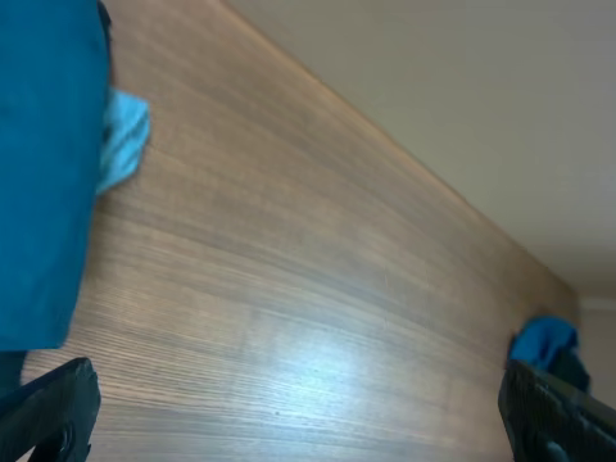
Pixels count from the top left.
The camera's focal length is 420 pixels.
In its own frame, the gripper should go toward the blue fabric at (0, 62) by 5.9 inches left and 2.3 inches up.
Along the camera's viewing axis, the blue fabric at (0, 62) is 8.1 inches out.
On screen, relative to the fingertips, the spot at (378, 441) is lower.
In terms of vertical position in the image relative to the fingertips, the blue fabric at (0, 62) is further up.
